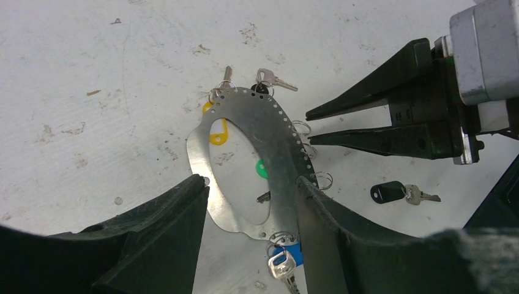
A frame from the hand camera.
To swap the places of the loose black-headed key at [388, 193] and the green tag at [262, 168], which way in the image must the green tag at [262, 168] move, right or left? Right.
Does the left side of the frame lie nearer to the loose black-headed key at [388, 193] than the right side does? No.
